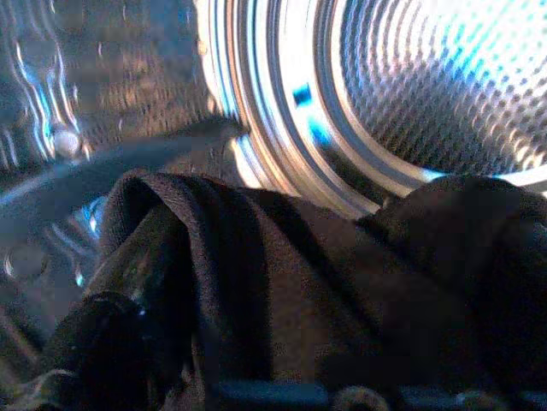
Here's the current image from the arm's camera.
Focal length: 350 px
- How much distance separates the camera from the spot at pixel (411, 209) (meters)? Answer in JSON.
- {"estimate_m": 0.090}
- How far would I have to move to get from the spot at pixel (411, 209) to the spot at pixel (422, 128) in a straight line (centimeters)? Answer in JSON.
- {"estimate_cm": 37.4}
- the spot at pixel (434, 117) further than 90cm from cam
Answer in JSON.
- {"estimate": false}
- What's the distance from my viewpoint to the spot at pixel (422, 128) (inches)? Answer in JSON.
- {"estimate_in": 16.6}
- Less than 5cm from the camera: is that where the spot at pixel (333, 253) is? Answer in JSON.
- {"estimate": false}
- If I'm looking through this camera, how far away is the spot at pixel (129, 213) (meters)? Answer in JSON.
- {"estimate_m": 0.077}
